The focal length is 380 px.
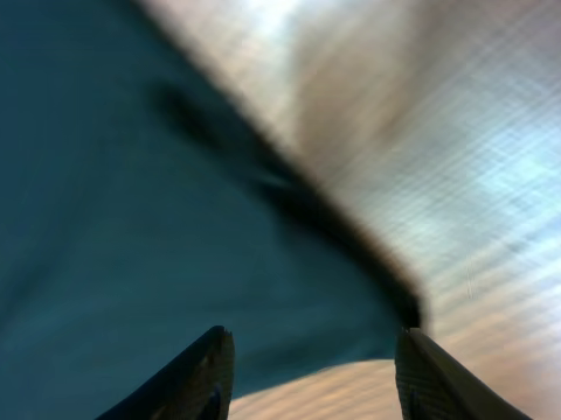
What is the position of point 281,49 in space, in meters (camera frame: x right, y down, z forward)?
(0.000, -0.043, 0.102)

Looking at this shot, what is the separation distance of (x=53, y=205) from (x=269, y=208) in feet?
0.289

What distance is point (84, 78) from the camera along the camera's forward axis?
12.1 cm

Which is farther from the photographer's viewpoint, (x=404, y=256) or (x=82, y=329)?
(x=82, y=329)

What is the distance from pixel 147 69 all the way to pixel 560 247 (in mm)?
144

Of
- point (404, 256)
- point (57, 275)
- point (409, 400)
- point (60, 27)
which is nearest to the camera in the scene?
point (409, 400)

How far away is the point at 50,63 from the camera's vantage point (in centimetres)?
12.1

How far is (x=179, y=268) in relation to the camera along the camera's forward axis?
6.51 inches

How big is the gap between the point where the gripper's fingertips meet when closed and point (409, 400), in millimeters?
25

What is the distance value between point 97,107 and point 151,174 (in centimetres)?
2.7

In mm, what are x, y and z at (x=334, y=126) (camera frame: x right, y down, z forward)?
(16, -25, 112)

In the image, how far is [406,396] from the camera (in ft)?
0.278

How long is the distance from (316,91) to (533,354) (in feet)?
0.481

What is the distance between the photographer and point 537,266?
127 millimetres

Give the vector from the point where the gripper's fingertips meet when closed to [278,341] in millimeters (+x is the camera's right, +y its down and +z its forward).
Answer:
(-9, 29, 90)

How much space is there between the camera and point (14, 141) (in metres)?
0.143

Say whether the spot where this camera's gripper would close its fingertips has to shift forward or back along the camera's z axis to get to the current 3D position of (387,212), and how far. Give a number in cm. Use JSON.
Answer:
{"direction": "forward", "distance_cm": 3.2}

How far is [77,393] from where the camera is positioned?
0.255 meters

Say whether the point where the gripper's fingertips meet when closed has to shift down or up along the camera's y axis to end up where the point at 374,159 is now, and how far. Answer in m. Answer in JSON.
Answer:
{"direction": "up", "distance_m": 0.050}

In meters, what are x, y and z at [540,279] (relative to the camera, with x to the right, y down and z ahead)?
(0.095, 0.025, 0.129)

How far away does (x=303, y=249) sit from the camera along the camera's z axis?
14.5 cm

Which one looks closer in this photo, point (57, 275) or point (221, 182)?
point (221, 182)

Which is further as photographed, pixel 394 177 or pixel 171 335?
pixel 171 335

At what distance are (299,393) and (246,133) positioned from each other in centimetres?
15.9

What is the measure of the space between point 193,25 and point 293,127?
39 millimetres

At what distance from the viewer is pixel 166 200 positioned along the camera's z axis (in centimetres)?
14.4

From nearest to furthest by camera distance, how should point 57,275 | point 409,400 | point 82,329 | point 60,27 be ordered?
point 409,400 → point 60,27 → point 57,275 → point 82,329
